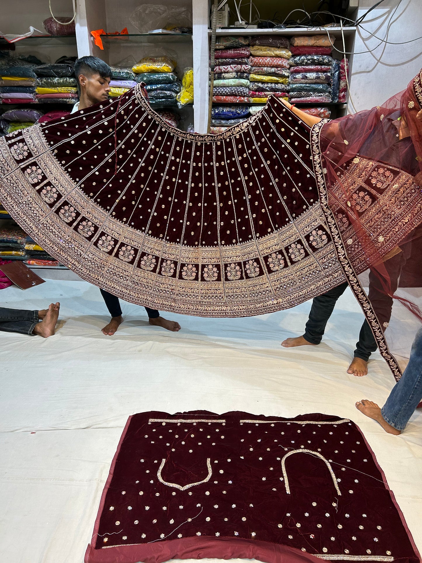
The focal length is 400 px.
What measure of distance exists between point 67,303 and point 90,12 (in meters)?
2.11

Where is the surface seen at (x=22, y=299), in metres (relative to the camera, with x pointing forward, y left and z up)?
(2.95, 1.40, -0.13)

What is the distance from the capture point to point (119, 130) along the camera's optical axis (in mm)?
2023

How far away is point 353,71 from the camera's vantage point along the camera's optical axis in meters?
2.84

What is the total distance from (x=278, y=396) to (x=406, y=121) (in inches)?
49.4

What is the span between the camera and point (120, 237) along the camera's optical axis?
2.08 meters

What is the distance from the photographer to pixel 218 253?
6.80ft

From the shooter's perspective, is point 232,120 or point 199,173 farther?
point 232,120

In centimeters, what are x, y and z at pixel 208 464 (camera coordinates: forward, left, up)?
(145, 1, -67)

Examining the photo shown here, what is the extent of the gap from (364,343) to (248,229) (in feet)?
2.79

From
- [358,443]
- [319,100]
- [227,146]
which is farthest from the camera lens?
[319,100]

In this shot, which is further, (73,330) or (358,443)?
(73,330)

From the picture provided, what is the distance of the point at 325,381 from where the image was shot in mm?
1955

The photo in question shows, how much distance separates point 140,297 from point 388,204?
4.21 feet

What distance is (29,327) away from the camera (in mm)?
2324

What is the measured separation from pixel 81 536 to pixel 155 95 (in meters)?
2.75

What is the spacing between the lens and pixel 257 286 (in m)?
2.02

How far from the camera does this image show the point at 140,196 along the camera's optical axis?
2080 millimetres

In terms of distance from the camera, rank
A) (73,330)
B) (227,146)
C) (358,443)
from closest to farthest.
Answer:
(358,443)
(227,146)
(73,330)

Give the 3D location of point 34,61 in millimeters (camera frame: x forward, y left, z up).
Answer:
(3055, 1368, 1698)

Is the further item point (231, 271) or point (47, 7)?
point (47, 7)

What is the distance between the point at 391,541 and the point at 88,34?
3358 millimetres

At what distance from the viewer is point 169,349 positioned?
2201mm
